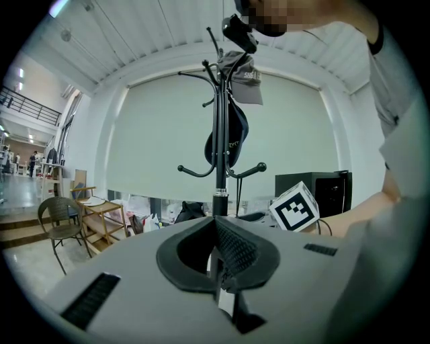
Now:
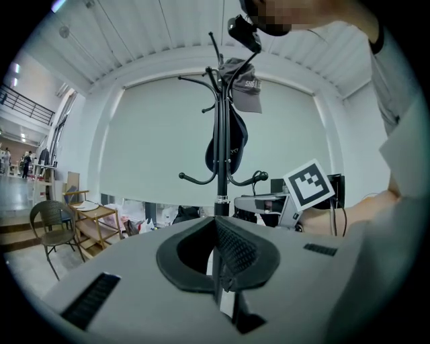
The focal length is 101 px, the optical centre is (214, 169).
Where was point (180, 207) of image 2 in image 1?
[184, 202]
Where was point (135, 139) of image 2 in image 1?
[140, 136]
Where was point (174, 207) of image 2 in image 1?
[179, 202]
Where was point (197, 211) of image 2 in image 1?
[201, 207]
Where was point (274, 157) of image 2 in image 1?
[280, 153]
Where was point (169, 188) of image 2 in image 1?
[173, 184]
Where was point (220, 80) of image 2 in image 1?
[219, 73]
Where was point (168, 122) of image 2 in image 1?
[172, 119]
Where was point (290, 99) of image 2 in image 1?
[296, 93]
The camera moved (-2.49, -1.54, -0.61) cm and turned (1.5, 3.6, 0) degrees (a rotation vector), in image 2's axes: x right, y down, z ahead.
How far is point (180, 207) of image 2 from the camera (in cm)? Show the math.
In image 1: (184, 202)
Lens distortion: small
Without the rotation = (184, 202) rotated by (-1.5, -3.6, 0) degrees = (177, 206)
Shift in x = 177 - 180 = -3 px, too small to triangulate
Depth by eye: about 93.9 cm
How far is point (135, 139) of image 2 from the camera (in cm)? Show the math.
In image 1: (140, 136)
Lens distortion: too large to triangulate
Depth by eye: about 105.4 cm
